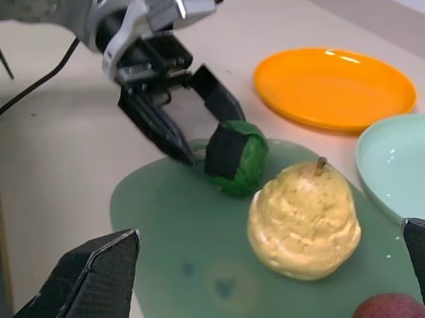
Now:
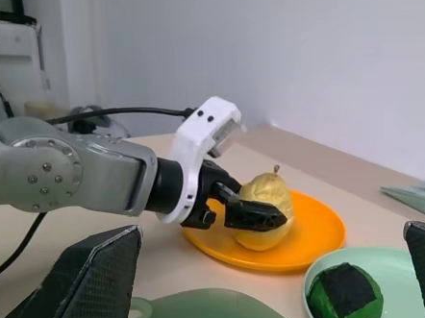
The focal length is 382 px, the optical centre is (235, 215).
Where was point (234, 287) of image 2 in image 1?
[292, 139]
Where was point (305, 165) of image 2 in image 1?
[393, 33]
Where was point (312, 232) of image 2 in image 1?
[380, 99]
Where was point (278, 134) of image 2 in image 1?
out of view
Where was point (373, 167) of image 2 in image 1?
out of view
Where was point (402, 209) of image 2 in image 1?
out of view
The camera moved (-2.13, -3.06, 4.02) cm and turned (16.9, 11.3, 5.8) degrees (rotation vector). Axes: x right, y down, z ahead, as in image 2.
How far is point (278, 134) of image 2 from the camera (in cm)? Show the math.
In image 1: out of view, so can't triangulate
Depth by eye ≈ 87.8 cm
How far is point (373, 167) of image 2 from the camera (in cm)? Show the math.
In image 1: out of view, so can't triangulate
Depth by eye ≈ 73.0 cm
